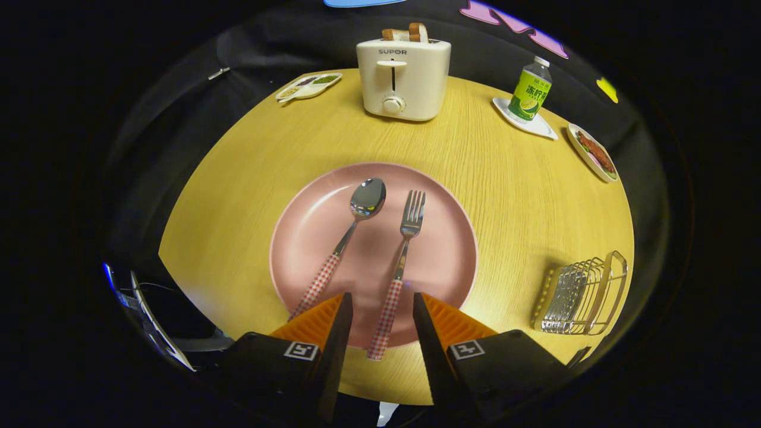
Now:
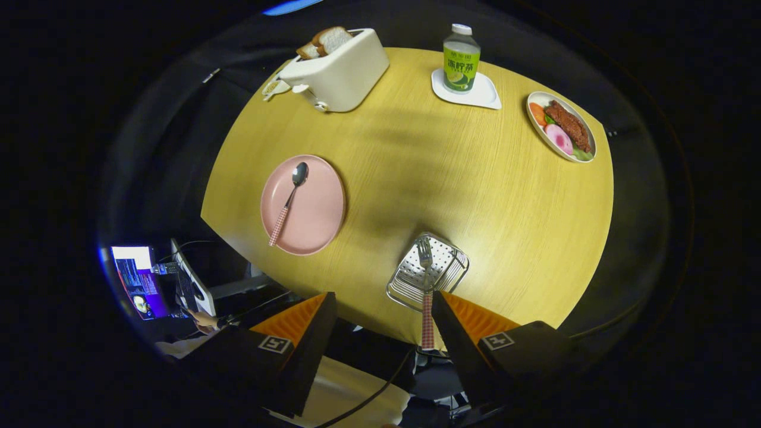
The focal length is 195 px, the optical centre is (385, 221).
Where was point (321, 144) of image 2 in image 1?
[390, 156]
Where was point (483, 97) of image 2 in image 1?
[541, 128]
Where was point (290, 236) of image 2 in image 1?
hidden
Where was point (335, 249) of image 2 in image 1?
hidden
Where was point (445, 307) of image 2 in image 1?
on the gripper
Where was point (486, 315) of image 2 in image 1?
on the gripper
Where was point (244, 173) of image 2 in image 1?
[235, 193]
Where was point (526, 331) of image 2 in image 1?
on the gripper
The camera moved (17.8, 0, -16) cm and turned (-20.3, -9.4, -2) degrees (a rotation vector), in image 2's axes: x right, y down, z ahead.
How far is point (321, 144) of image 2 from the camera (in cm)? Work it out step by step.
Same point in image 1: (390, 156)
Lens distortion: too large to triangulate
Estimated depth: about 35.5 cm
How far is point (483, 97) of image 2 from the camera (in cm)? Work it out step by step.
Same point in image 1: (541, 128)
Lens distortion: too large to triangulate
Estimated depth: about 27.4 cm
